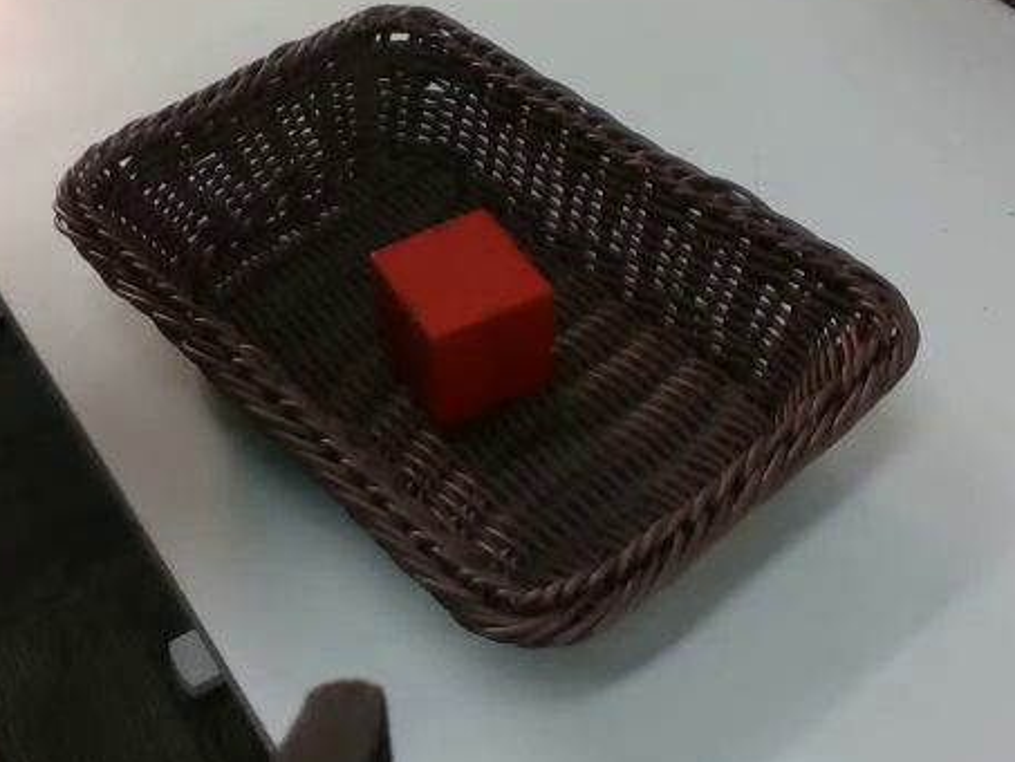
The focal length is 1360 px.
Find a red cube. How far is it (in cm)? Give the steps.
Location: (469, 305)
Edge pixels: (430, 230), (503, 401)
Size in the image = √((503 - 430)² + (401 - 230)²) = 186 px
Real size ≈ 6.8 cm
Distance from the camera = focal length · real size / size in the image = 1360 · 6.8 / 186 = 49.7 cm
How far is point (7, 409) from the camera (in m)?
1.587
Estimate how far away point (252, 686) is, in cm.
44.6
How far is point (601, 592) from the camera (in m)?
0.393
